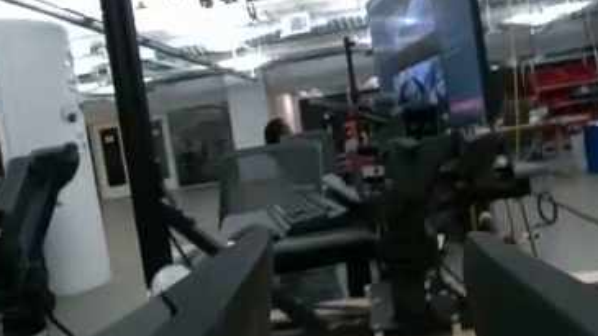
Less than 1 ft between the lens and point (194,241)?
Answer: No
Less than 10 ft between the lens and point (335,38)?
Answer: No
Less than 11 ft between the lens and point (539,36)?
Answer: No
